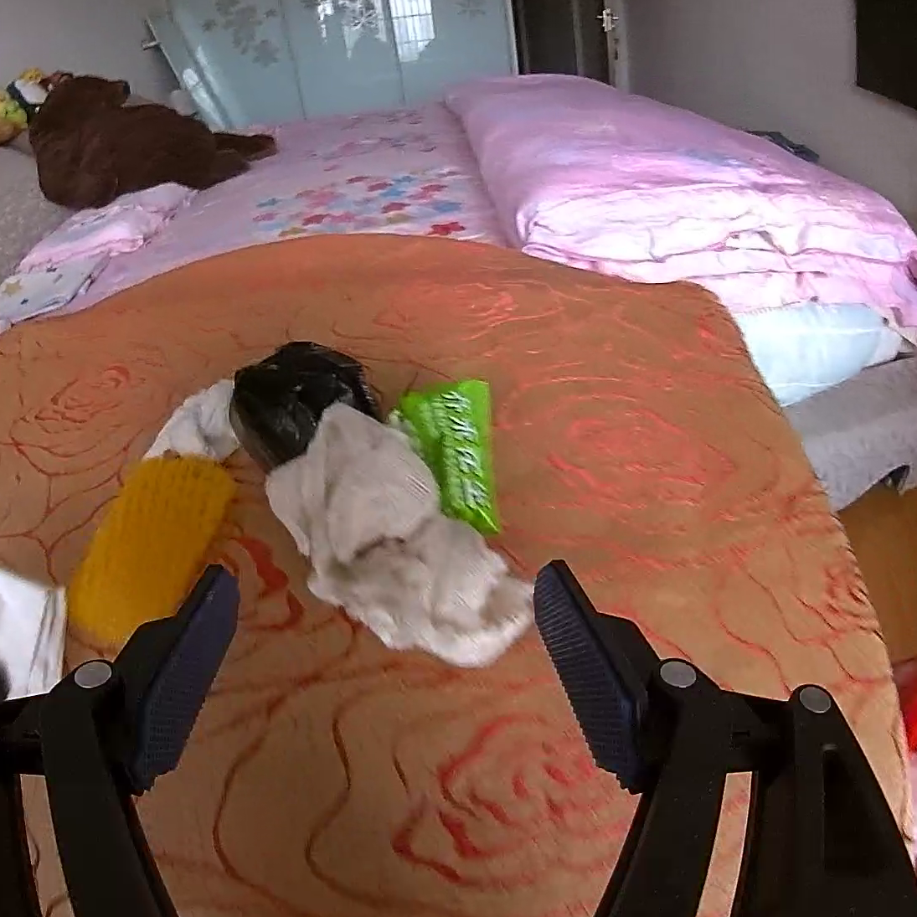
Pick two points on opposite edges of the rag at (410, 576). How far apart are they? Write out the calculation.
Real size ≈ 8.2 cm
Endpoints: (306, 451), (484, 665)
Size in the image = √((484 - 306)² + (665 - 451)²) = 278 px
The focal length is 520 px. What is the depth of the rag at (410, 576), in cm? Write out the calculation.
Depth = focal length × real size / size in the image = 520 × 8.2 / 278 = 15.3 cm
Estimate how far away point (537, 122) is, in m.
0.764
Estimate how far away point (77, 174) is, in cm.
109.2
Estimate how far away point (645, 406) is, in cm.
21.9
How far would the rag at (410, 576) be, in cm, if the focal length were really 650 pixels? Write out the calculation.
Depth = focal length × real size / size in the image = 650 × 8.2 / 278 = 19.2 cm
